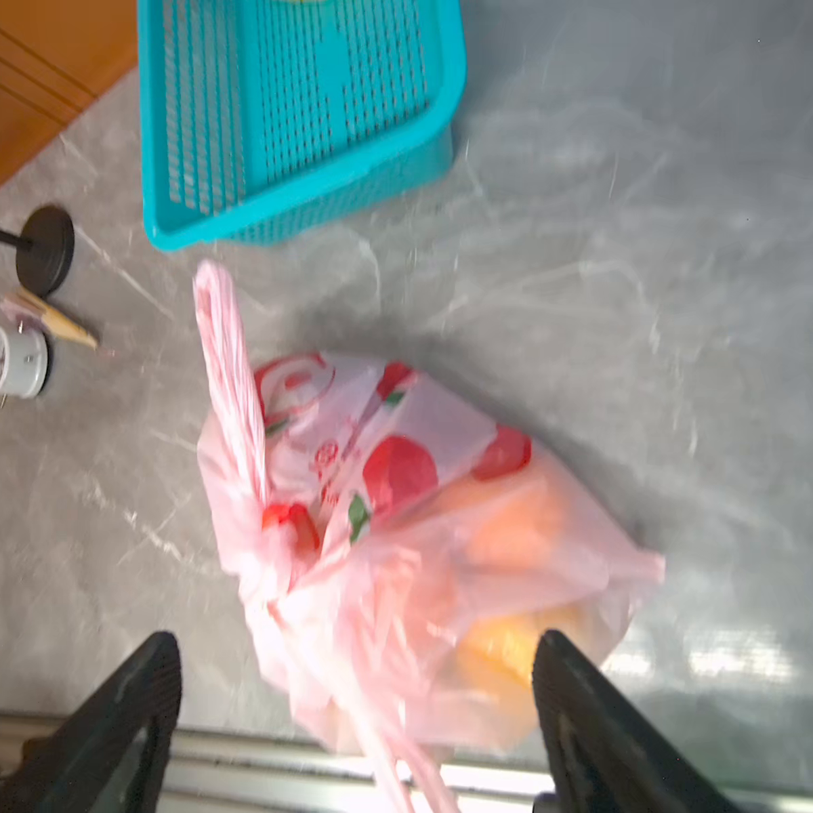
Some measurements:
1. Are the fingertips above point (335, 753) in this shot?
Yes.
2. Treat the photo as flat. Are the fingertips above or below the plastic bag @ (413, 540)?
Below.
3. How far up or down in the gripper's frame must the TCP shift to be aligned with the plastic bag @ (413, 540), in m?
Down 0.077 m.
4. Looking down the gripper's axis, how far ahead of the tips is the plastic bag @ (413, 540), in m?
~0.112 m.
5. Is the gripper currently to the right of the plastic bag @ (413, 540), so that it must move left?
No.
